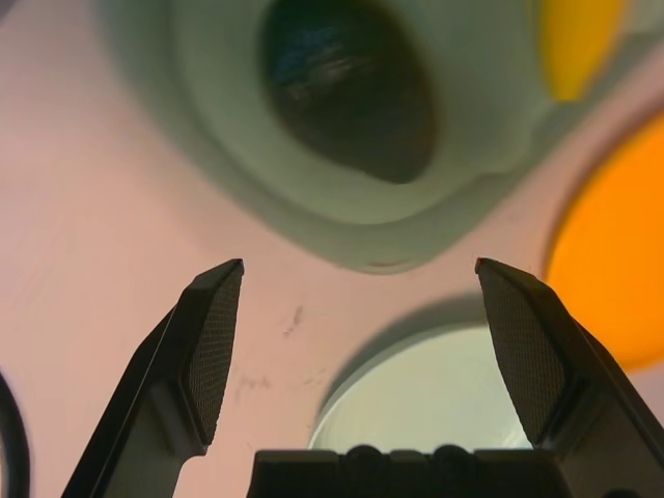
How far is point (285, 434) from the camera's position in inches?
10.48

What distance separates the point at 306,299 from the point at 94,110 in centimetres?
13.4

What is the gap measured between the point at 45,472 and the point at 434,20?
328 millimetres

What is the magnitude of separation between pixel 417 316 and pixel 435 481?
19.0cm

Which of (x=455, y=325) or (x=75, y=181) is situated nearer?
(x=75, y=181)

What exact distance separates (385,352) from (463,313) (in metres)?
0.053

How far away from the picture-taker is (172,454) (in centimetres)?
8.3

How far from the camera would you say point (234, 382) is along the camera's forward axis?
0.795 feet

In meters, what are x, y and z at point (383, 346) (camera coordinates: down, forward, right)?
(0.060, 0.250, 0.035)

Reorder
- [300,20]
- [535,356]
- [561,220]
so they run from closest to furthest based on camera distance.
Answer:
[535,356] < [300,20] < [561,220]

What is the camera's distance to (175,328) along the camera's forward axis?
0.289 feet

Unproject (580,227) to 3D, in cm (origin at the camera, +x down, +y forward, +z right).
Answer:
(-1.2, 23.7, 14.8)

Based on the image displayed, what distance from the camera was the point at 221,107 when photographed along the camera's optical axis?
177 millimetres

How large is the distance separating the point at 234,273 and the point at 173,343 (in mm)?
36

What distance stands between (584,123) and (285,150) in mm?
153

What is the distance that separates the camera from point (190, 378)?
0.080 metres

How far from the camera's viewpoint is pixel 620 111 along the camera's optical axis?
20.8cm

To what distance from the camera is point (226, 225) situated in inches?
7.89

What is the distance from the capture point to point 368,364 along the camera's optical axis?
252 mm

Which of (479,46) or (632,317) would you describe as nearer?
(479,46)

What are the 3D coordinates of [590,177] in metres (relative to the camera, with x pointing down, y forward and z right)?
(-0.039, 0.223, 0.146)

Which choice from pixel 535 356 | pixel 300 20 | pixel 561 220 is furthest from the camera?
pixel 561 220
